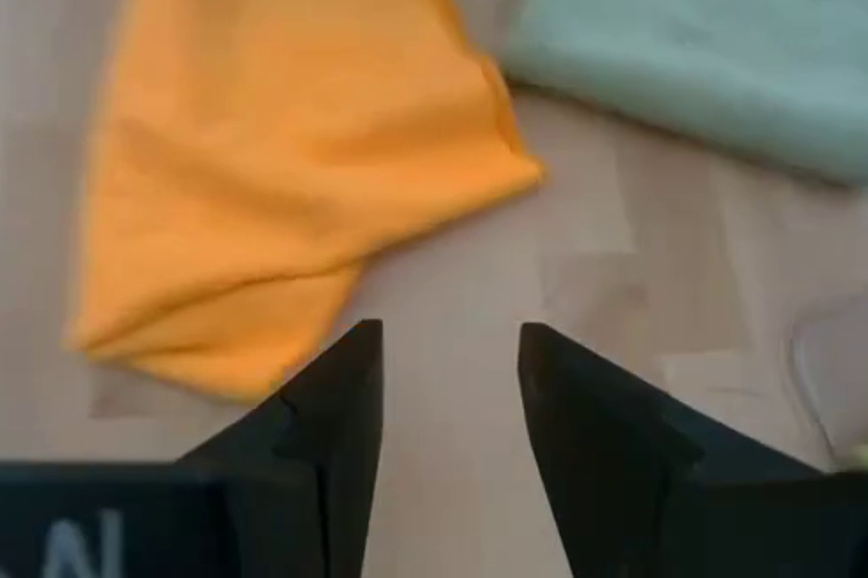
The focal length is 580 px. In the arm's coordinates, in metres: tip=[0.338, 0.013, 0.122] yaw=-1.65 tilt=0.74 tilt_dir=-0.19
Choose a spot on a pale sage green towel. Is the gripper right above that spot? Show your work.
Pale sage green towel: pixel (715, 50)
Where the gripper would land: (391, 427)
Gap right in the picture ≈ 0.167 m
Gap up in the picture ≈ 0.191 m
Picture right, in the arm's axes = (cos(yaw), sin(yaw)) = (cos(-1.65), sin(-1.65)) = (-0.079, -0.997)
Picture up, in the arm's axes = (-sin(yaw), cos(yaw)) = (0.997, -0.079)
Move = gap right · picture right + gap up · picture up = 0.167 · (-0.079, -0.997) + 0.191 · (0.997, -0.079) = (0.177, -0.182) m
Target = tip + move = (0.338, 0.013) + (0.177, -0.182) = (0.515, -0.169) m
Distance to move = √(0.177² + (-0.182)²) = 0.254 m
Lined up (within 0.02 m)? 0.254 ≥ 0.02, so no
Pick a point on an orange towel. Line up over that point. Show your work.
Orange towel: pixel (274, 173)
Where the gripper would land: (391, 427)
Gap right in the picture ≈ -0.053 m
Gap up in the picture ≈ 0.102 m
Picture right, in the arm's axes = (cos(yaw), sin(yaw)) = (cos(-1.65), sin(-1.65)) = (-0.079, -0.997)
Picture up, in the arm's axes = (-sin(yaw), cos(yaw)) = (0.997, -0.079)
Move = gap right · picture right + gap up · picture up = -0.053 · (-0.079, -0.997) + 0.102 · (0.997, -0.079) = (0.106, 0.045) m
Target = tip + move = (0.338, 0.013) + (0.106, 0.045) = (0.444, 0.058) m
Distance to move = √(0.106² + 0.045²) = 0.115 m
Lined up already (within 0.02 m)? 0.115 ≥ 0.02, so no
